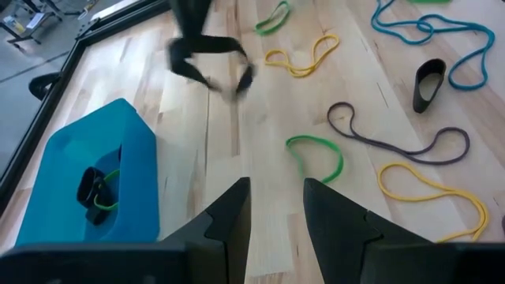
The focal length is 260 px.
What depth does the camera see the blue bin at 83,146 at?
around 0.362 m
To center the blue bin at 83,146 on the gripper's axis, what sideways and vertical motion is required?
left by 0.256 m, down by 0.071 m
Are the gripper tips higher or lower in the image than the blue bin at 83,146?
lower
